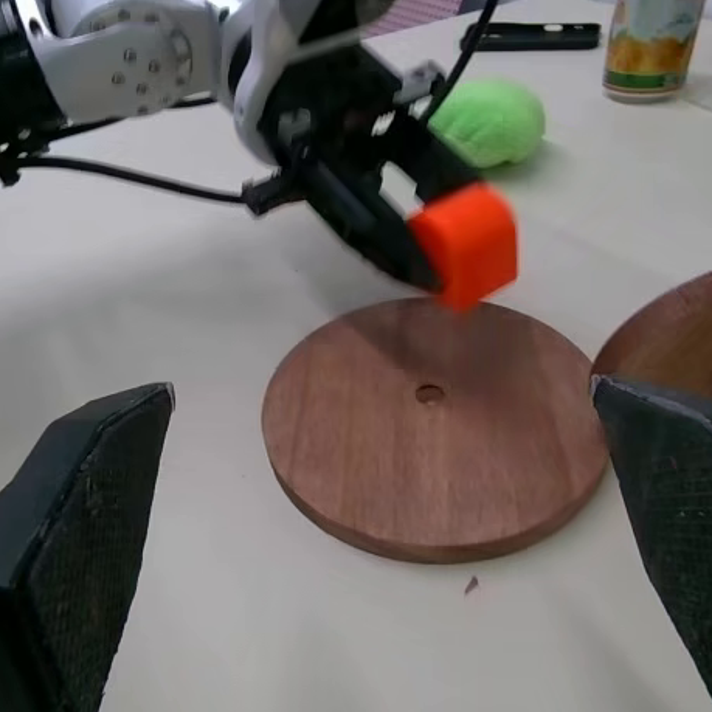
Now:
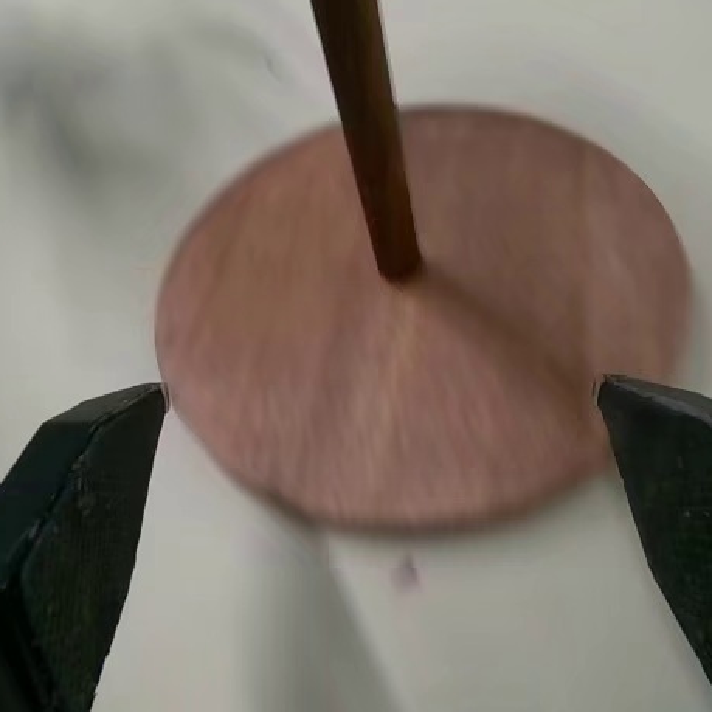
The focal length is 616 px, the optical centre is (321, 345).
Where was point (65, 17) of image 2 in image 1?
[116, 235]
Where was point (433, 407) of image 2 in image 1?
[473, 476]
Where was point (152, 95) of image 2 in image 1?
[206, 290]
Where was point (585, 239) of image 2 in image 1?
[544, 374]
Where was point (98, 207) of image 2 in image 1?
[183, 368]
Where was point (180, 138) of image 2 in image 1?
[237, 320]
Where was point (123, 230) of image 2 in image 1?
[209, 383]
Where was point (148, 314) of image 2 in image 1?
[245, 438]
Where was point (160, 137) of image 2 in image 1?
[220, 319]
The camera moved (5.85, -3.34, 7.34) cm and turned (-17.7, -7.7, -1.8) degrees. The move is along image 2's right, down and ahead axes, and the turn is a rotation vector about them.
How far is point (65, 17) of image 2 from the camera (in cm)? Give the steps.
In image 1: (116, 235)
Lens distortion: small
Corrected for the turn = (116, 235) rotated by (17.7, 7.7, 1.8) degrees = (195, 22)
Parallax in x = 195 - 65 = 130 px
Pixels from centre = 195 - 321 = -126 px
Depth = (focal length · move right - pixels from centre · move ahead) / parallax = (616 · 5.85 - (-126) · 7.34) / 130 = (3603.6 - (-924.84)) / 130 = 4528.44 / 130 = 34.8 cm
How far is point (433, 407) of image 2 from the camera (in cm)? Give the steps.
In image 1: (473, 476)
Lens distortion: small
Corrected for the turn = (473, 476) rotated by (17.7, 7.7, 1.8) degrees = (560, 291)
Parallax in x = 560 - 433 = 127 px
Pixels from centre = 560 - 321 = 239 px
Depth = (focal length · move right - pixels from centre · move ahead) / parallax = (616 · 5.85 - 239 · 7.34) / 127 = (3603.6 - 1754.26) / 127 = 1849.34 / 127 = 14.6 cm
